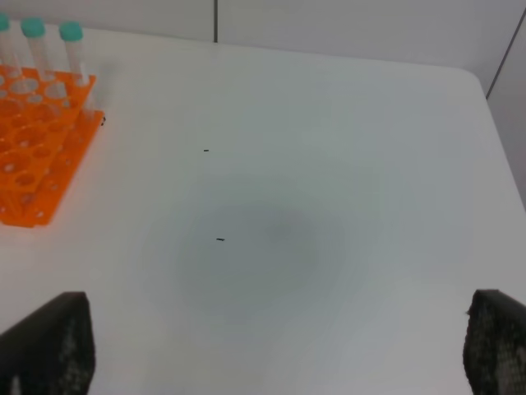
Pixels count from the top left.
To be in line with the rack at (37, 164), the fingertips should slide 203mm left.
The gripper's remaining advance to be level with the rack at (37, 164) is 327mm.
